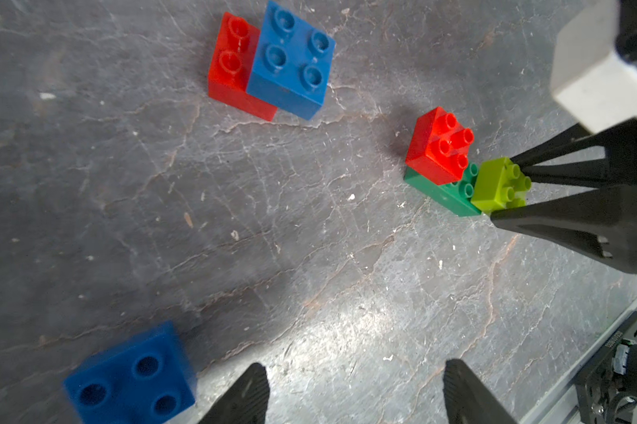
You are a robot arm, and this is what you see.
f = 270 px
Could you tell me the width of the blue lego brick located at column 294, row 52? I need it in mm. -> About 32 mm across.
